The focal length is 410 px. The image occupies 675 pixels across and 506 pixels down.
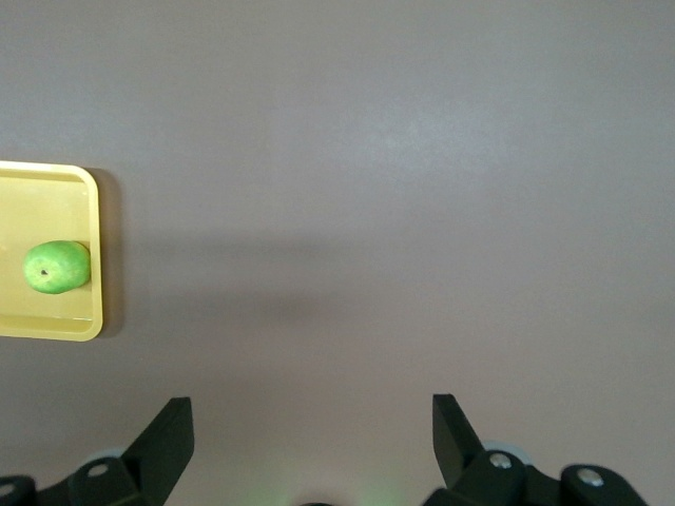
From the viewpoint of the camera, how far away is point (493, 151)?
574mm

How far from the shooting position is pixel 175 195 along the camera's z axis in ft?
1.98

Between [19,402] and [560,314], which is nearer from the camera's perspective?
[560,314]

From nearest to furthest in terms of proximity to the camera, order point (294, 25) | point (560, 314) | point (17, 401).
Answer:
point (294, 25)
point (560, 314)
point (17, 401)

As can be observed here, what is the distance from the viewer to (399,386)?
2.110 ft

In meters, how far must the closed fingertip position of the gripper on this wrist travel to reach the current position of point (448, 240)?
0.47

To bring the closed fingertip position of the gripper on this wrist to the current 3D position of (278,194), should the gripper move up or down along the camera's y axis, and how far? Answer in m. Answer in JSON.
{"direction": "up", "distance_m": 0.148}

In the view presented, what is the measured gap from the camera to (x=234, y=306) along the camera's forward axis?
0.63m

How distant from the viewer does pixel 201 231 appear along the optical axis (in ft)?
2.01

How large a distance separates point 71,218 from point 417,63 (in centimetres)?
55.6

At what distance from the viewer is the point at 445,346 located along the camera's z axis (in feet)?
2.06

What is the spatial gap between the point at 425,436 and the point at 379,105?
518 millimetres

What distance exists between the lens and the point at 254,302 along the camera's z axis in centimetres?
62.8

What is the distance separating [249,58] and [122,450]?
66.2 centimetres

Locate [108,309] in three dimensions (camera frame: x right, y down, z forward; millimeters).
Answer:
(-367, 87, 641)

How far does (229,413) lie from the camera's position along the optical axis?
0.66 meters

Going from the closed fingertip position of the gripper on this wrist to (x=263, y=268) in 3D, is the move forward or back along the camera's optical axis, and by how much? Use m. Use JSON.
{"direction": "forward", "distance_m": 0.454}

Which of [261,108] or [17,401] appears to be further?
[17,401]

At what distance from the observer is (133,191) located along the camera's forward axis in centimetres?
60.5

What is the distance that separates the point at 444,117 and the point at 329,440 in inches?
20.89

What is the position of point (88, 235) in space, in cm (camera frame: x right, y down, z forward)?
(-38.3, -2.9, 61.5)

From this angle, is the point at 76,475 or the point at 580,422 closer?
the point at 76,475

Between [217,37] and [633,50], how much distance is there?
56.3 centimetres

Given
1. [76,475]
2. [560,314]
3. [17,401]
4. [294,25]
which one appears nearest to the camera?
[76,475]

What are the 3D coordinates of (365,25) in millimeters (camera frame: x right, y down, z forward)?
(34, -311, 551)

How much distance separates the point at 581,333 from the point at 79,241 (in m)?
0.78

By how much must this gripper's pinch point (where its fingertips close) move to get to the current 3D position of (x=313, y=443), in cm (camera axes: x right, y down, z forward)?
(-3.2, 25.0, 50.4)
